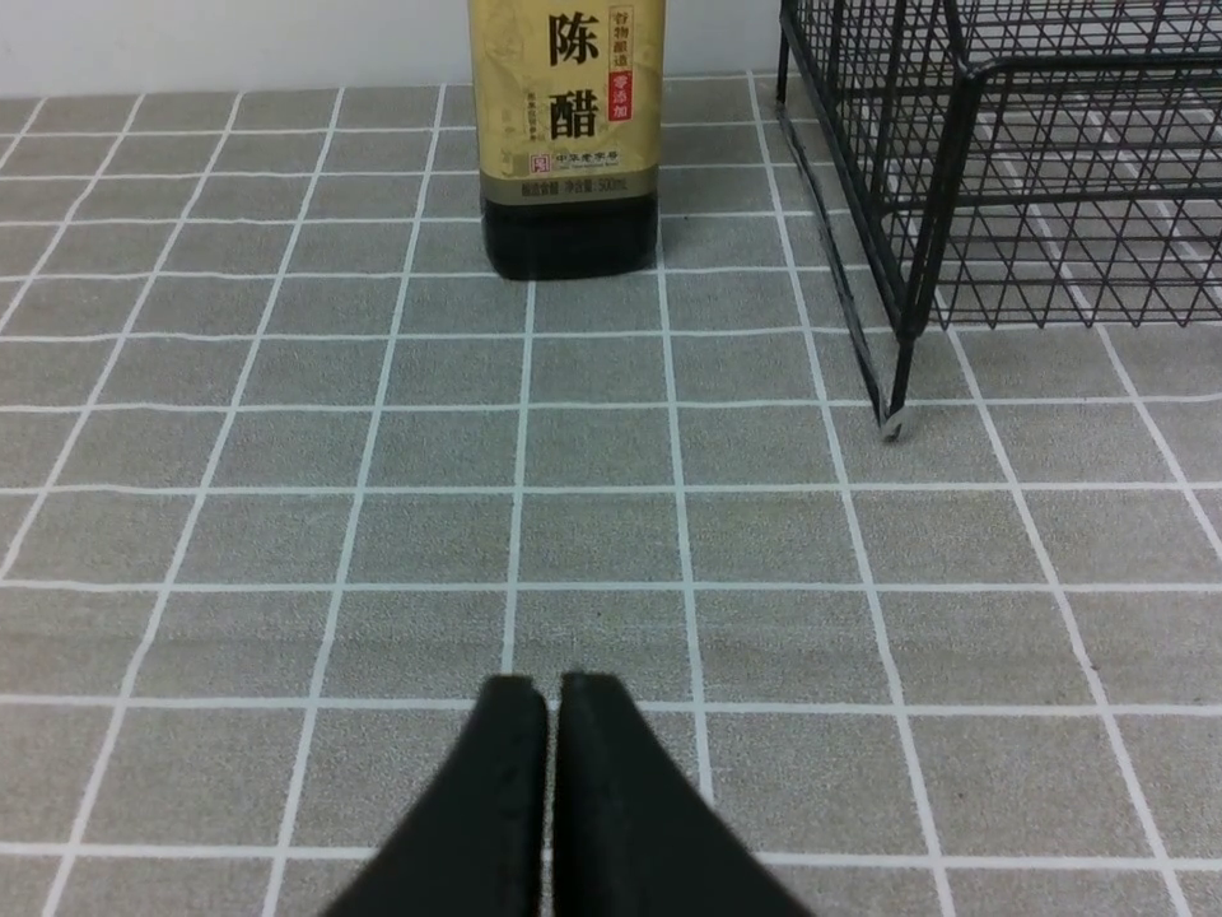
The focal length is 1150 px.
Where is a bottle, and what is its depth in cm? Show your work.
Pixel: (563, 52)
Opposite edges: (477, 140), (658, 140)
Size in the image = 658 - 477 = 181 px
Real size ≈ 6.1 cm
Depth = focal length × real size / size in the image = 1150 × 6.1 / 181 = 38.8 cm
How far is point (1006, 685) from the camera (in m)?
0.284
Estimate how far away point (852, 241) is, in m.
0.433
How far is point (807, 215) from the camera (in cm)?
44.9
